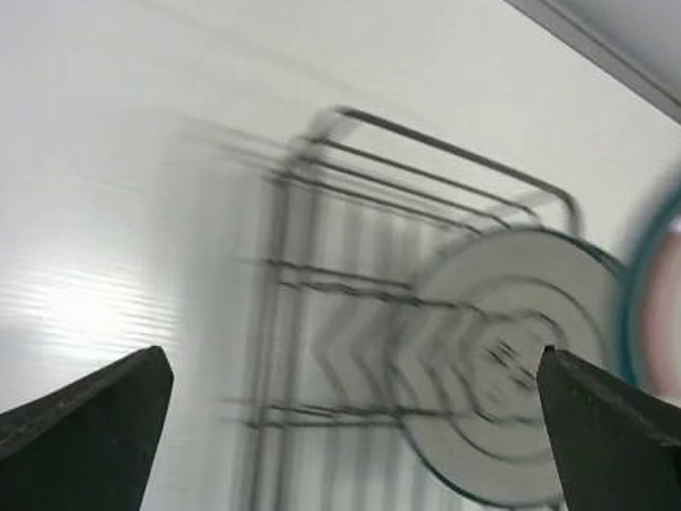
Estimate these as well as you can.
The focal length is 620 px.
* **true distance point (559, 373) to point (315, 386) (cm):** 34.7
* **point (670, 288) → point (48, 334) length (cm):** 32.8
* **point (645, 59) to point (315, 386) depth separation (cm):** 35.9
* **point (429, 254) depth (cm):** 53.6
